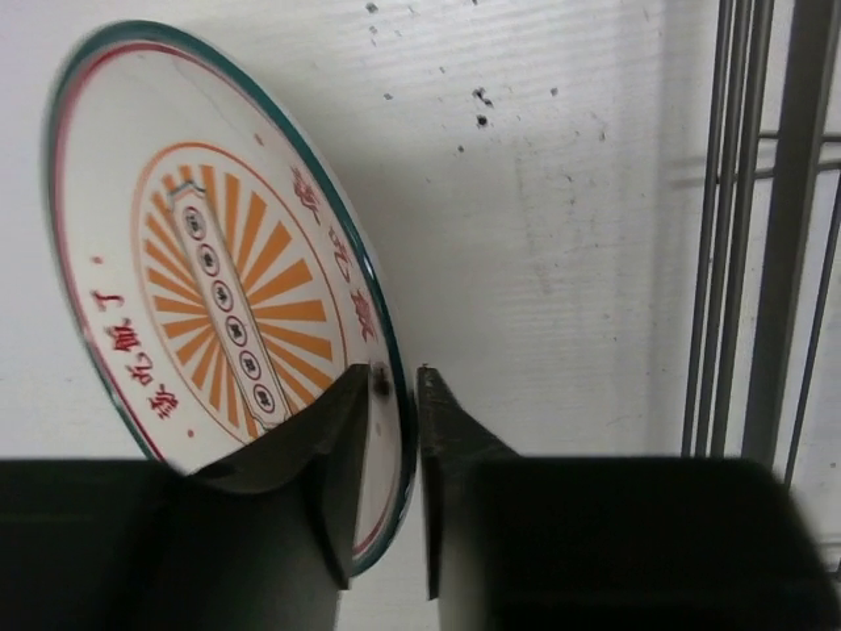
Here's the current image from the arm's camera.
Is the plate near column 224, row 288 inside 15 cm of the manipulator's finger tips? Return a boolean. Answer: True
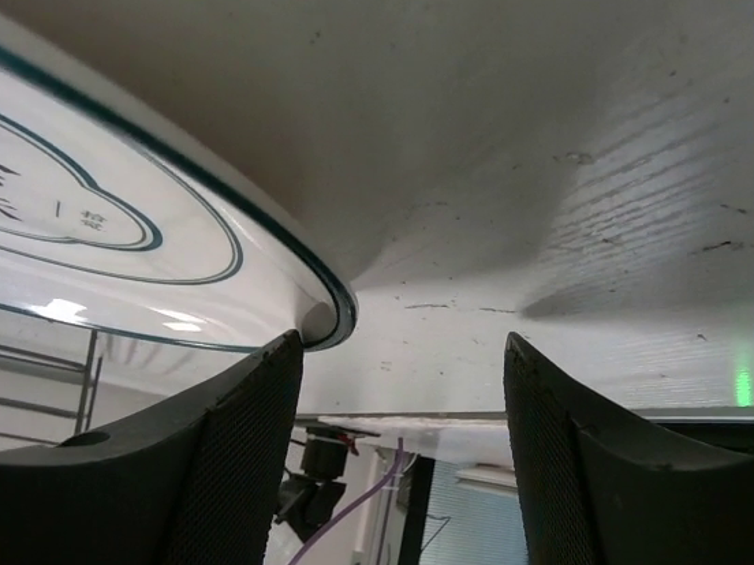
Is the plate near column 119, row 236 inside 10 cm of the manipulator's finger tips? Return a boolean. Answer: True
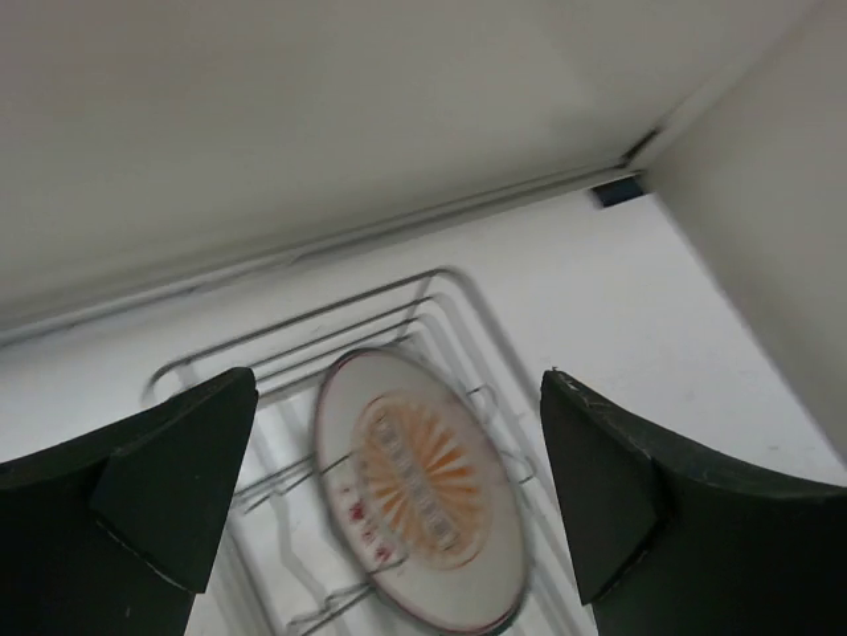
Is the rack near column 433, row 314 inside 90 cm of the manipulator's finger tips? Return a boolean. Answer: True
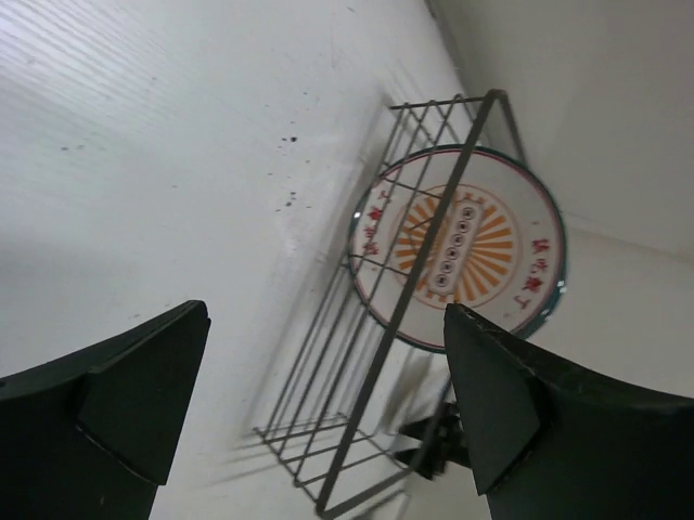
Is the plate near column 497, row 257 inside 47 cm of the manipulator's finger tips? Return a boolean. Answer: True
